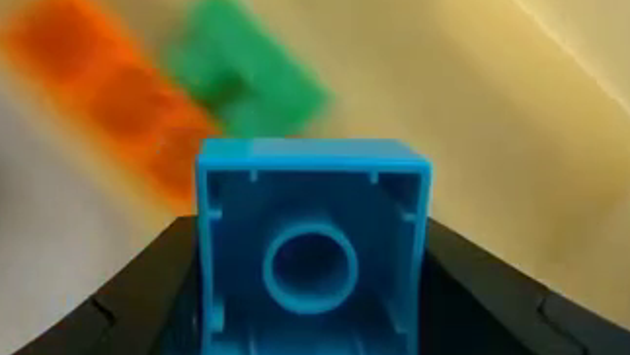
### Would you say the blue brick near [311, 264] lies more than 4.1 cm from where the camera is?
yes

### Nearer to camera: the surface at [510, 67], or the orange brick near [108, 69]? Use a full sentence.
The nearer to the camera, of the surface at [510, 67] and the orange brick near [108, 69], is the orange brick near [108, 69].

### Am I right that the surface at [250, 238] is closer to the camera than the surface at [441, 65], or not?
yes

### Which is farther out, the surface at [508, 248] or the surface at [371, 160]? Use a full sentence.
Seen from the camera, of the surface at [508, 248] and the surface at [371, 160] the further one is the surface at [508, 248].

### How far is the surface at [352, 352] from me, looking through this camera? Give it in centimeters. Use a full sentence.
In camera coordinates, the surface at [352, 352] has a depth of 9.8 cm.

